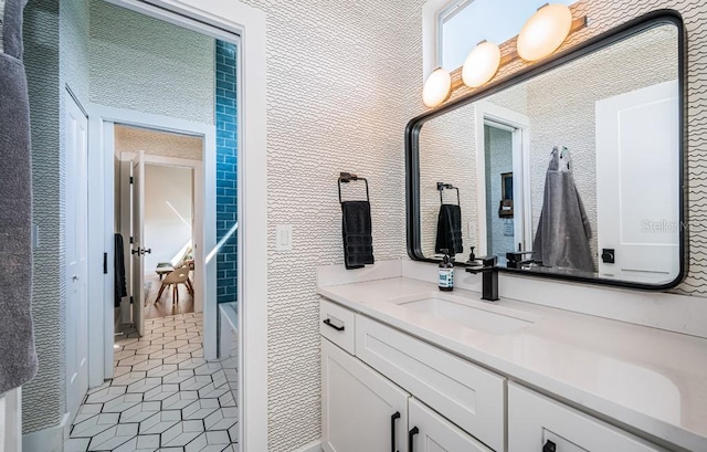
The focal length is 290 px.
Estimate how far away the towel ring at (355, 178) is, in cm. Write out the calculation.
Edges: (337, 186), (368, 186)
Actual span ≈ 16.6 cm
Apparent span = 368 − 337 = 31 px
Depth = focal length × actual span ÷ apparent span = 290 × 16.6 ÷ 31 = 155.3 cm
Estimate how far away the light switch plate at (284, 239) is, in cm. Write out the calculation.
Edges: (283, 225), (283, 251)
Actual span ≈ 12.6 cm
Apparent span = 251 − 225 = 26 px
Depth = focal length × actual span ÷ apparent span = 290 × 12.6 ÷ 26 = 140.5 cm
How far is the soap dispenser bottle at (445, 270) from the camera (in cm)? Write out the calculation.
Edges: (446, 249), (446, 291)
Actual span ≈ 19.9 cm
Apparent span = 291 − 249 = 42 px
Depth = focal length × actual span ÷ apparent span = 290 × 19.9 ÷ 42 = 137.4 cm
